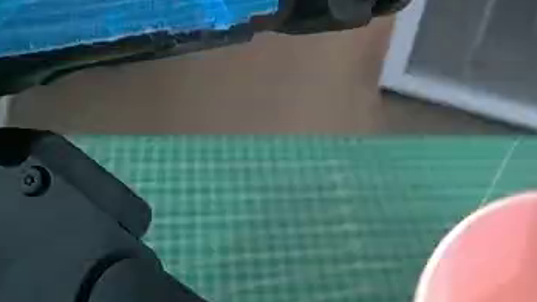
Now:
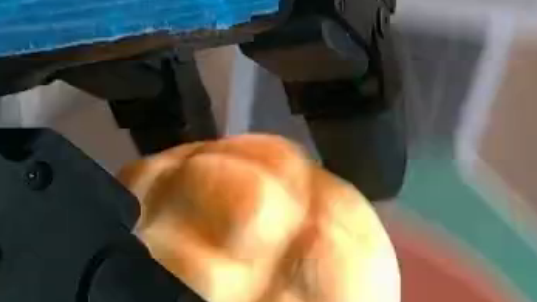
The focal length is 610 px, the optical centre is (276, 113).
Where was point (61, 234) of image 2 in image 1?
on the gripper
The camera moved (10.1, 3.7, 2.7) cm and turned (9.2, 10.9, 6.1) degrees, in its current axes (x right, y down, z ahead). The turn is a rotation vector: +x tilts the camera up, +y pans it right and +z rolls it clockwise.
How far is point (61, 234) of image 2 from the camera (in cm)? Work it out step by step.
Same point in image 1: it moves with the camera, so can't triangulate
Depth: about 8.2 cm
